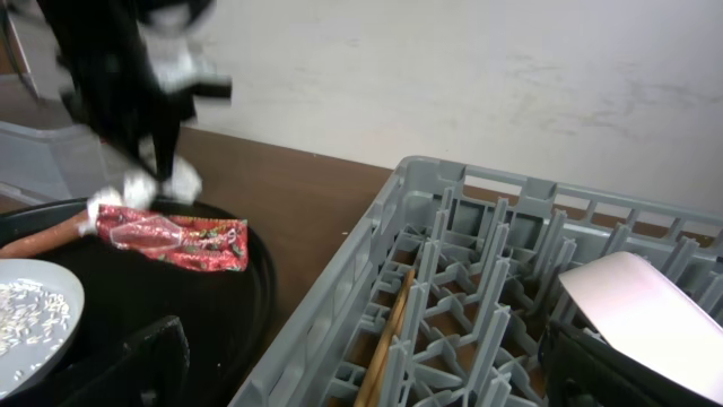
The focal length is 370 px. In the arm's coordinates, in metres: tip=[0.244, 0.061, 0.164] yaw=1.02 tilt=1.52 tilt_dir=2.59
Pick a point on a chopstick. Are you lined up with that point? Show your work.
Chopstick: pixel (373, 379)
Where the gripper would land if it went straight down: below the picture
Error right in the picture: about 0.021 m
Error up in the picture: about 0.100 m
Picture right, in the arm's axes = (cos(yaw), sin(yaw)) = (cos(1.02), sin(1.02)) = (0.523, 0.852)
Picture up, in the arm's axes = (-sin(yaw), cos(yaw)) = (-0.852, 0.523)
Move = error right * picture right + error up * picture up = 0.021 * (0.523, 0.852) + 0.100 * (-0.852, 0.523) = (-0.074, 0.070) m
New position = tip + move = (0.244, 0.061) + (-0.074, 0.070) = (0.170, 0.131) m
Distance to move = sqrt((-0.074)^2 + 0.070^2) = 0.102 m
Lined up (within 0.02 m)? 0.102 >= 0.02, so no
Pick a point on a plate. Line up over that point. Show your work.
Plate: pixel (41, 288)
Where the gripper would land if it went straight down: below the picture
Error right in the picture: about -0.270 m
Error up in the picture: about 0.178 m
Picture right, in the arm's axes = (cos(yaw), sin(yaw)) = (cos(1.02), sin(1.02)) = (0.523, 0.852)
Picture up, in the arm's axes = (-sin(yaw), cos(yaw)) = (-0.852, 0.523)
Move = error right * picture right + error up * picture up = -0.270 * (0.523, 0.852) + 0.178 * (-0.852, 0.523) = (-0.293, -0.137) m
New position = tip + move = (0.244, 0.061) + (-0.293, -0.137) = (-0.049, -0.076) m
Distance to move = sqrt((-0.293)^2 + (-0.137)^2) = 0.323 m
Lined up before the move (within 0.02 m)? 0.323 >= 0.02, so no
